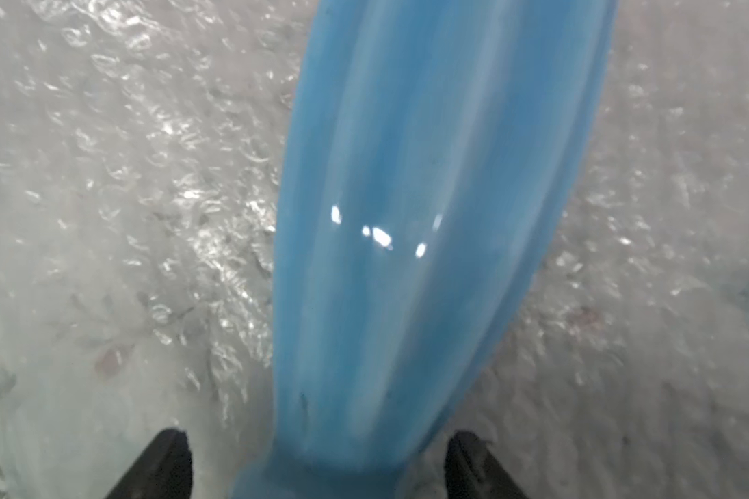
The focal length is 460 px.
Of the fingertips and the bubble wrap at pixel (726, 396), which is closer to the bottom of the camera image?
the fingertips

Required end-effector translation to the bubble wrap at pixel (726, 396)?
right: 9.3 cm, up: 0.3 cm and forward: 1.3 cm

